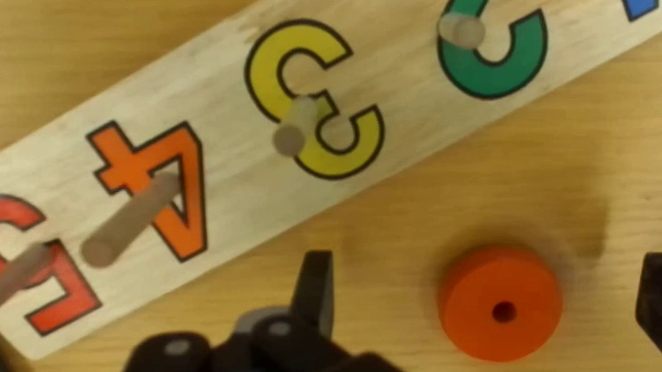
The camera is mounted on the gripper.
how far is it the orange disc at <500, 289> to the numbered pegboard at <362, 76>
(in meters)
Straight line: 0.07 meters.
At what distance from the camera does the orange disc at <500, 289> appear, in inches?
Depth: 6 inches.
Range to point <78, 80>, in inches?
Maybe 6 inches.
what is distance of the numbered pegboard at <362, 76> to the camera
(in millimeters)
Depth: 140 millimeters.
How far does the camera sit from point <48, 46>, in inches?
I'd estimate 6 inches.
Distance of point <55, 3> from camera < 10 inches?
Yes
